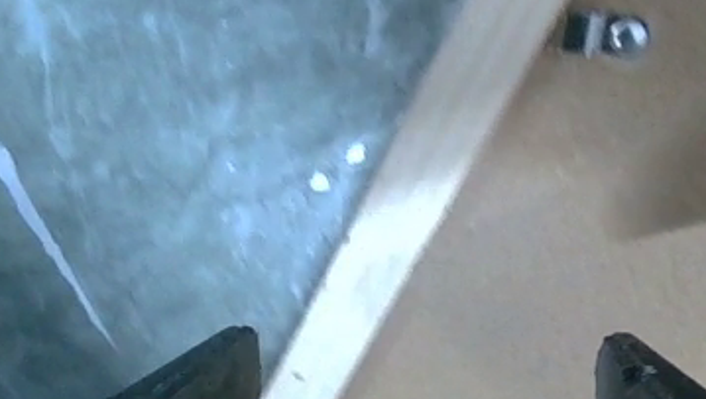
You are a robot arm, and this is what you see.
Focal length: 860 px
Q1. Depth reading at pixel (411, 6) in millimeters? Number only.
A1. 162

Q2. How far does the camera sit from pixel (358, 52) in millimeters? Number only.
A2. 169

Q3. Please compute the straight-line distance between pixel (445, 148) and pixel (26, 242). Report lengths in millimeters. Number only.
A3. 104

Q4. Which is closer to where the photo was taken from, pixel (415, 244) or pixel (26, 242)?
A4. pixel (415, 244)

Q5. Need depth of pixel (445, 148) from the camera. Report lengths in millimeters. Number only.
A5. 171

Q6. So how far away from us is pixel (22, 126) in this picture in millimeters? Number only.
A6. 195

